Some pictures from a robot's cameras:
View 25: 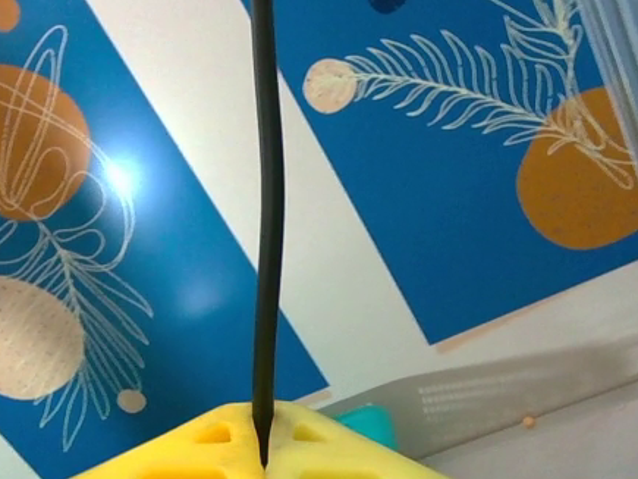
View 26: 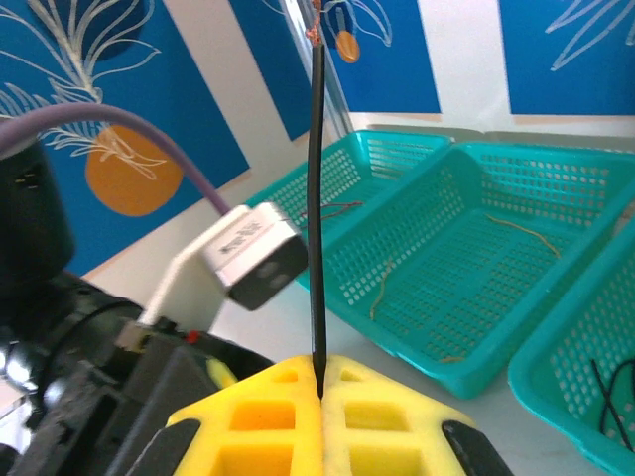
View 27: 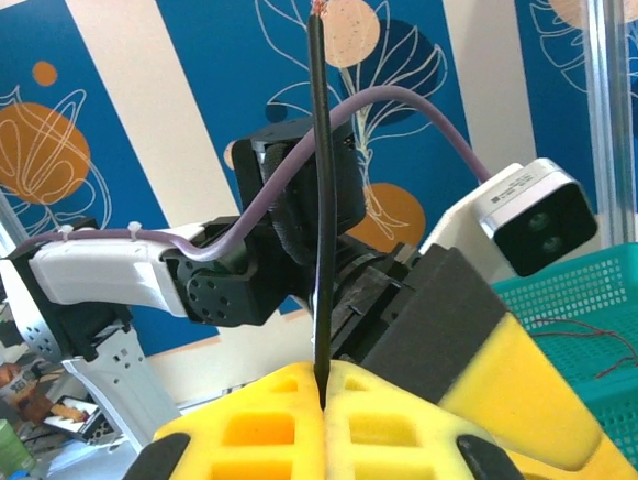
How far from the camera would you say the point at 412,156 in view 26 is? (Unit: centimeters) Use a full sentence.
Along the camera's viewing axis, the point at 412,156 in view 26 is 70.3 centimetres out.
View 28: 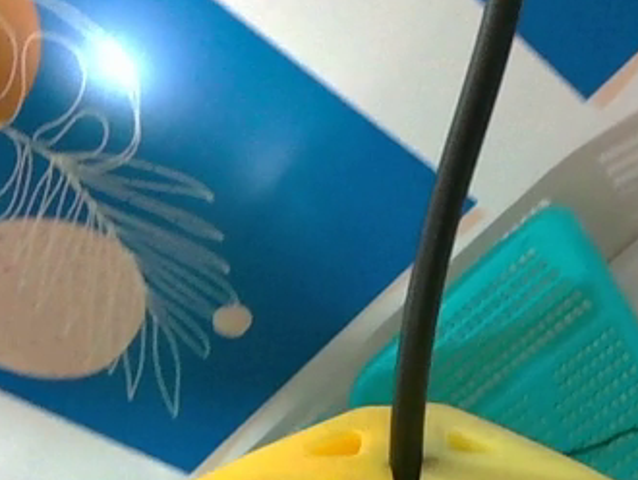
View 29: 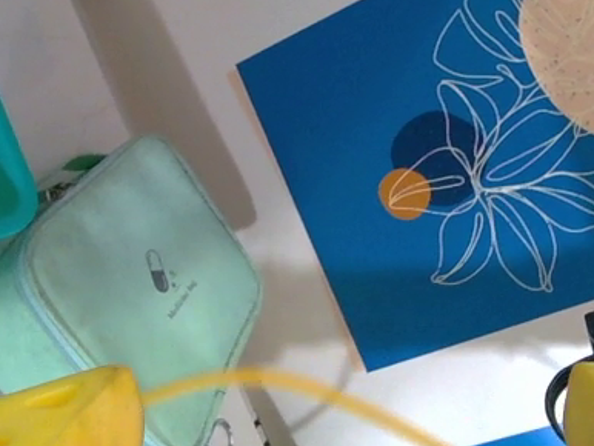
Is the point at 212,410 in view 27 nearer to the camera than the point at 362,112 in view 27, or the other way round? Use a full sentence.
Between the point at 362,112 in view 27 and the point at 212,410 in view 27, the one that comes first in depth is the point at 212,410 in view 27.
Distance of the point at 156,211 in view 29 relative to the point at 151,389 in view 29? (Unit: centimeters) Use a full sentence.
The vector from the point at 151,389 in view 29 to the point at 156,211 in view 29 has a length of 16.2 centimetres.
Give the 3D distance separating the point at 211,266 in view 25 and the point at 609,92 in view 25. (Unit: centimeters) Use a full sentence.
In the real scene, the point at 211,266 in view 25 and the point at 609,92 in view 25 are separated by 41.7 centimetres, point to point.
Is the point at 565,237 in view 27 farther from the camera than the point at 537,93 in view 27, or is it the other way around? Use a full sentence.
Of the two, the point at 565,237 in view 27 and the point at 537,93 in view 27, the farther is the point at 537,93 in view 27.
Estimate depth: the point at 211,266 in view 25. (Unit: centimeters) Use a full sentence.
Measured from the camera, the point at 211,266 in view 25 is 61.5 centimetres away.
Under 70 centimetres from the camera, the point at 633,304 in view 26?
yes
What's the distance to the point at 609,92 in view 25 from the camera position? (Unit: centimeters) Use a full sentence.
Relative to the camera, the point at 609,92 in view 25 sits at a depth of 55.0 centimetres.
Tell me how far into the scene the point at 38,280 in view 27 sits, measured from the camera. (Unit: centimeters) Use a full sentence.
The point at 38,280 in view 27 appears at a camera distance of 37.3 centimetres.
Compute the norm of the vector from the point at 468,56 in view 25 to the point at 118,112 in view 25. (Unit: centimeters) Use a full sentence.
The point at 468,56 in view 25 and the point at 118,112 in view 25 sit about 33.3 centimetres from each other.
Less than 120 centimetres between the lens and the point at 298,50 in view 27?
yes
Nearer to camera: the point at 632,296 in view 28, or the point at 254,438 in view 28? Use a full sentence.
Between the point at 632,296 in view 28 and the point at 254,438 in view 28, the lens is nearest to the point at 632,296 in view 28.
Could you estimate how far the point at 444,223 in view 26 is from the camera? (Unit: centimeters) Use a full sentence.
From the lens, the point at 444,223 in view 26 is about 59.9 centimetres away.
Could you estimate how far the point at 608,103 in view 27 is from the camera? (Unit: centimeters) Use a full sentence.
The picture puts the point at 608,103 in view 27 at a depth of 69.3 centimetres.
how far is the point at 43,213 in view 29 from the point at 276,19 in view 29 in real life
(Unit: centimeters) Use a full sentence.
The distance from the point at 276,19 in view 29 to the point at 43,213 in view 29 is 38.8 centimetres.
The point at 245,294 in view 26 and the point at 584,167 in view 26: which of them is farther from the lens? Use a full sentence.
Seen from the camera, of the point at 245,294 in view 26 and the point at 584,167 in view 26 the further one is the point at 584,167 in view 26.
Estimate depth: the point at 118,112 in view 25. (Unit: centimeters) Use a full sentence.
Measured from the camera, the point at 118,112 in view 25 is 54.4 centimetres away.
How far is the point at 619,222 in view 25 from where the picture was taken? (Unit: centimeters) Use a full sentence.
The distance from the camera to the point at 619,222 in view 25 comes out to 60.4 centimetres.
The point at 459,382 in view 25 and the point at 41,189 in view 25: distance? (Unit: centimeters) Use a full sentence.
The point at 459,382 in view 25 and the point at 41,189 in view 25 are 50.9 centimetres apart.
